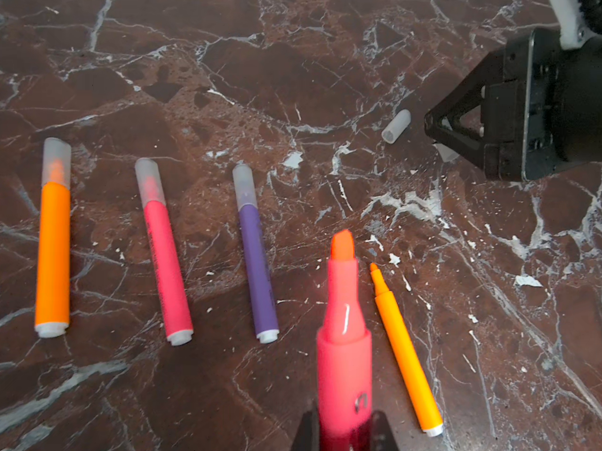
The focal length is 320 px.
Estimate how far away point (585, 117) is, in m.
0.150
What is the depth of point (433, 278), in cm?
27.7
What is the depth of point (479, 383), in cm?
25.0
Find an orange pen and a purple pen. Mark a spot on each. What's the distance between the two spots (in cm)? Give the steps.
Orange pen: pixel (403, 348), depth ≈ 23.4 cm
Purple pen: pixel (249, 219), depth ≈ 24.4 cm
Difference in the image plane ≈ 14.7 cm
Depth difference = 24.4 - 23.4 = 1.0 cm
Total distance = √(difference in the image plane² + depth difference²) = √(14.7² + 1.0²) = 14.7 cm
